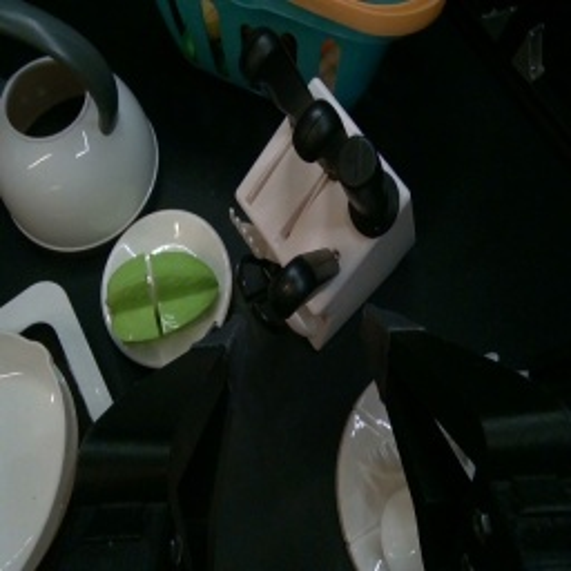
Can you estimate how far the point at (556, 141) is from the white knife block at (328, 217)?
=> 30.2 cm
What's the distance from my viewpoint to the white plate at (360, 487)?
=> 23.5 cm
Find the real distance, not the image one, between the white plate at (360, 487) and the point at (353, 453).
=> 1.6 cm
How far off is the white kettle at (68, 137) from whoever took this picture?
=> 23.5 cm
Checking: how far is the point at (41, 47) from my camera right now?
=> 19.9 cm
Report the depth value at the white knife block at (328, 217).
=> 16.9 cm
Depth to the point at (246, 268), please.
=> 20.4 cm
